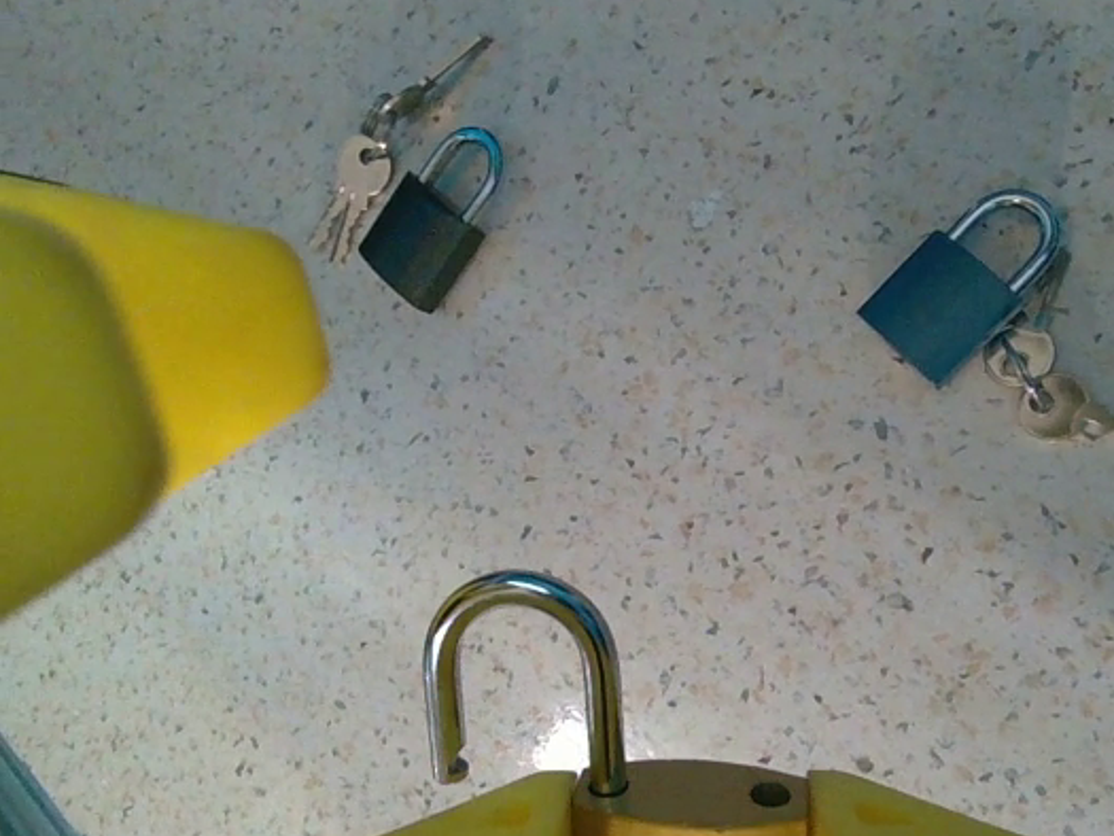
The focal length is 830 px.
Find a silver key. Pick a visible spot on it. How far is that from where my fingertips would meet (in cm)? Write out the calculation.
Where the fingertips would meet: pixel (692, 815), depth ≈ 9.3 cm
Silver key: pixel (363, 164), depth ≈ 25.3 cm
Forward = object depth - fingertip depth = 25.3 - 9.3 = 16.0 cm
Right of the fingertips ≈ -9.8 cm
Down from the fingertips ≈ -14.0 cm
Straight-line distance = sqrt(forward^2 + right^2 + down^2) = sqrt(16.0^2 + (-9.8)^2 + (-14.0)^2) = 23.4 cm
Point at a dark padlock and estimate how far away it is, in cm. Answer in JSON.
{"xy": [419, 245], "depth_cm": 23.1}
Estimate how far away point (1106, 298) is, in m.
0.170
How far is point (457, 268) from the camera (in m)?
0.235
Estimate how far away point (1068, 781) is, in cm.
16.6
